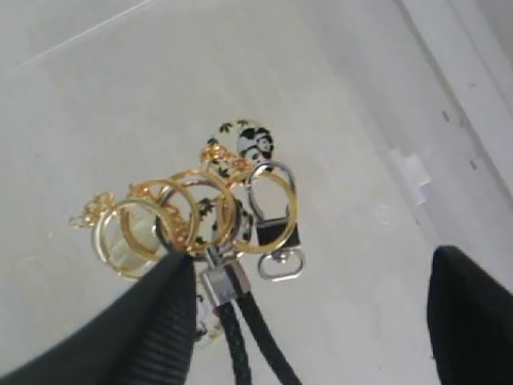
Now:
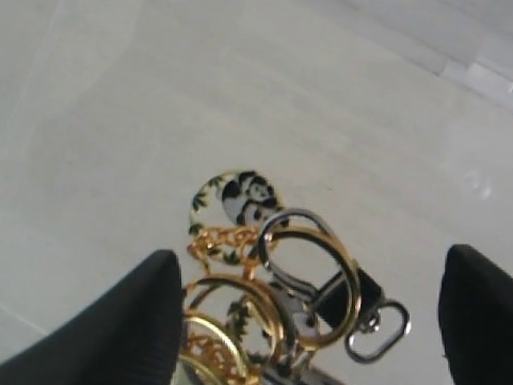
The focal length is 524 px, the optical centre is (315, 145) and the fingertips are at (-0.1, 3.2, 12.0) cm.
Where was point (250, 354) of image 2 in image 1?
[197, 234]
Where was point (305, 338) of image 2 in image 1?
[240, 243]
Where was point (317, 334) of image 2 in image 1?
[247, 244]
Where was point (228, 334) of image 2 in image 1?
[194, 213]
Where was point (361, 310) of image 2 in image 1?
[282, 246]
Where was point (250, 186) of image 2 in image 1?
[261, 138]
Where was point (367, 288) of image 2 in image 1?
[293, 236]
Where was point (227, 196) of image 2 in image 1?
[244, 135]
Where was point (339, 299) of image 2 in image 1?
[273, 231]
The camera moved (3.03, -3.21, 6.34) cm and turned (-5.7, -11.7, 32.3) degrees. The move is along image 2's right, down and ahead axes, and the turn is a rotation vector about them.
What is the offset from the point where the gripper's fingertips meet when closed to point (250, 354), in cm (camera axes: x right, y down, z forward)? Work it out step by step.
In image 1: (197, 234)
Lens distortion: small
Corrected for the turn = (197, 234) rotated by (5.7, 11.7, -32.3) degrees = (351, 201)
Disparity in y = 201 - 354 = -153 px
Pixels from centre = 201 - 145 = 56 px
Depth = (focal length * move down - pixels from centre * move ahead) / disparity = (524 * (-3.21) - 56 * 6.34) / (-153) = (-1682.04 - 355.04) / (-153) = -2037.08 / (-153) = 13.3 cm
Right of the camera = (x - centre x) * depth / focal length = (250 - 315) * 13.3 / 524 = -1.6 cm
Down from the camera = (y - centre y) * depth / focal length = (354 - 145) * 13.3 / 524 = 5.3 cm
Offset = (right, down, depth) - fingertips = (-1.6, 5.3, 13.3) - (-0.1, 3.2, 12.0) = (-1.5, 2.1, 1.3) cm
Between the fingers? no
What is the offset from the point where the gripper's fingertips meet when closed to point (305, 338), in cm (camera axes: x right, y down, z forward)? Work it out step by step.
In image 1: (240, 243)
Lens distortion: small
Corrected for the turn = (240, 243) rotated by (5.7, 11.7, -32.3) degrees = (391, 188)
Disparity in y = 188 - 338 = -150 px
Pixels from centre = 188 - 145 = 43 px
Depth = (focal length * move down - pixels from centre * move ahead) / disparity = (524 * (-3.21) - 43 * 6.34) / (-150) = (-1682.04 - 272.62) / (-150) = -1954.66 / (-150) = 13.0 cm
Right of the camera = (x - centre x) * depth / focal length = (305 - 315) * 13.0 / 524 = -0.2 cm
Down from the camera = (y - centre y) * depth / focal length = (338 - 145) * 13.0 / 524 = 4.8 cm
Offset = (right, down, depth) - fingertips = (-0.2, 4.8, 13.0) - (-0.1, 3.2, 12.0) = (-0.1, 1.6, 1.0) cm
Between the fingers? no
